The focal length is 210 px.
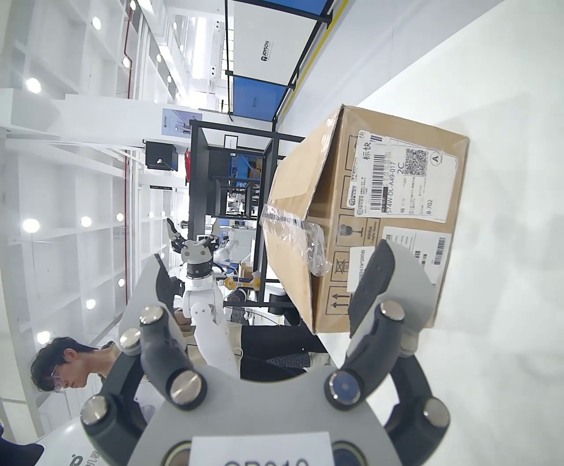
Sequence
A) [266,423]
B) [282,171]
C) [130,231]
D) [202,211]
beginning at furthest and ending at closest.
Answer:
[130,231] > [202,211] > [282,171] > [266,423]

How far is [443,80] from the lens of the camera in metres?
0.262

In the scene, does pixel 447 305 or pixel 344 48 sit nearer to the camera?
pixel 447 305

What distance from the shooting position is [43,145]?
324.7cm

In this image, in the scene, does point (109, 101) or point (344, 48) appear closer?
point (344, 48)

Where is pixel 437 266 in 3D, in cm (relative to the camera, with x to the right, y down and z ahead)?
(18.9, 4.5, 24.4)

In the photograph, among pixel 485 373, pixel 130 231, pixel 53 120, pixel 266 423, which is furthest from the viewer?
pixel 130 231

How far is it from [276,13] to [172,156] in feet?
8.345

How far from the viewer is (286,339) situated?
3.100ft

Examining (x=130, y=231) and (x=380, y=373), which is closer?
(x=380, y=373)

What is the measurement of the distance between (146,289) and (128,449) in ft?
0.172

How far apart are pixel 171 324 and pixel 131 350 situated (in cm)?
1.4

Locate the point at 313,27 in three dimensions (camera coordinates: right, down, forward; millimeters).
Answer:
(416, -2292, 2303)

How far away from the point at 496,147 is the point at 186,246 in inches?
22.23

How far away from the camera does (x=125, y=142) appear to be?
11.350ft

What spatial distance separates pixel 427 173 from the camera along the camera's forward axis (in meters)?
0.228

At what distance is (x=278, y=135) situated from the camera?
893 mm

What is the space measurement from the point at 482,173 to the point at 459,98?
0.335 feet

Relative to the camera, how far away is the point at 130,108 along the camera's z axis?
3357 mm

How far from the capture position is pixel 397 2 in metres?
1.220

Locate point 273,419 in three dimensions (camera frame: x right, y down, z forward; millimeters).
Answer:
(-1, 48, 52)

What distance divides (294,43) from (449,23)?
7.309ft

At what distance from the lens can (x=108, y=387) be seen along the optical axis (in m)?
0.063
